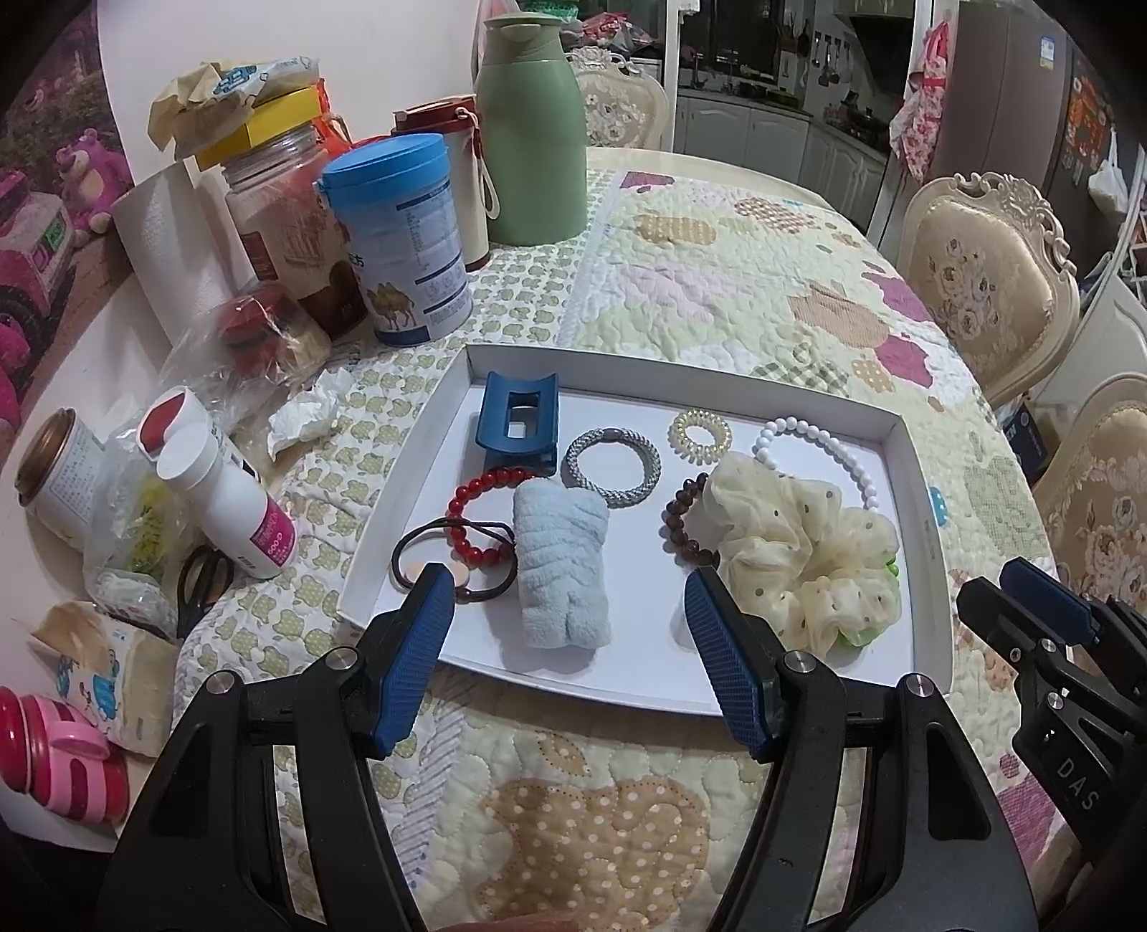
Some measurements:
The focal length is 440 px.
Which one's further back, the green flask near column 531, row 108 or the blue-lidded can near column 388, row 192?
The green flask.
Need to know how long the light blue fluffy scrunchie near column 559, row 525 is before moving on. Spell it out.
Seventy-nine millimetres.
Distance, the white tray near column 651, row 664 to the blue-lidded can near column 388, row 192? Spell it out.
Three hundred forty-eight millimetres.
